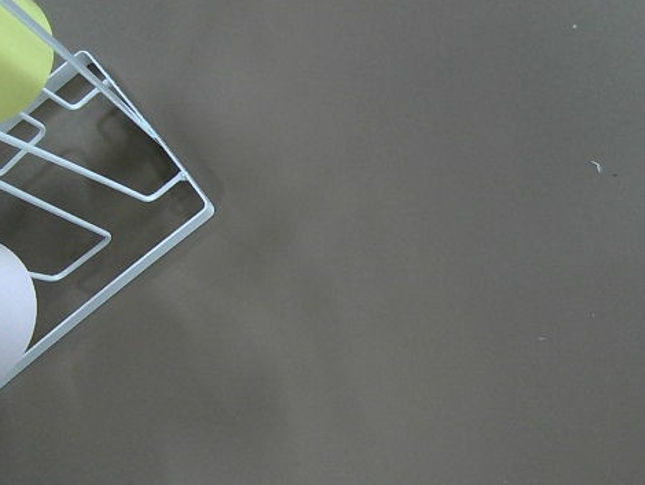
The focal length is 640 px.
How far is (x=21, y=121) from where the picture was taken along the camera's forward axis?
1.360ft

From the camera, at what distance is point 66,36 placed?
42.6 centimetres

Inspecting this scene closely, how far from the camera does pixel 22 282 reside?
299 mm

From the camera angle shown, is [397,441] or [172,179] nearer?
[397,441]

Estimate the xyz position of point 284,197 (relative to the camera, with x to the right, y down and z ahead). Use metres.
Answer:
(-0.022, -0.027, 0.385)

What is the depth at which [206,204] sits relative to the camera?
1.246 feet

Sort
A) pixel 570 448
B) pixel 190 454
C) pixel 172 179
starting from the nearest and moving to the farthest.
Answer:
pixel 570 448, pixel 190 454, pixel 172 179

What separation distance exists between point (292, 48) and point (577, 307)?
0.752 feet

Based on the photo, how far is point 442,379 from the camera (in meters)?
0.35

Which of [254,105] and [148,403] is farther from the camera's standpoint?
[254,105]

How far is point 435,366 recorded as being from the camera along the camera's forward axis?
354mm

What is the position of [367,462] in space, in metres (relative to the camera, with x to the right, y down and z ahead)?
(0.025, 0.122, 0.348)

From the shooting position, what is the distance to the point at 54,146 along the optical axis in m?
0.41

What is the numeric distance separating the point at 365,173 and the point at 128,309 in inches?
6.43

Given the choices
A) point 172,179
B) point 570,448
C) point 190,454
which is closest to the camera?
point 570,448

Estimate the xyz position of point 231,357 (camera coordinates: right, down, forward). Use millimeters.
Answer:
(-53, 67, 370)

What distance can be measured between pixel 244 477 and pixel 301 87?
233mm

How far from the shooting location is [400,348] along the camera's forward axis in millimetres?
359

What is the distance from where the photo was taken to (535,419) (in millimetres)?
341

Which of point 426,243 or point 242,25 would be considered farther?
point 242,25

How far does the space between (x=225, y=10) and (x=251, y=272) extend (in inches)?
6.66

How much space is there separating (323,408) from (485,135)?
18.5 cm
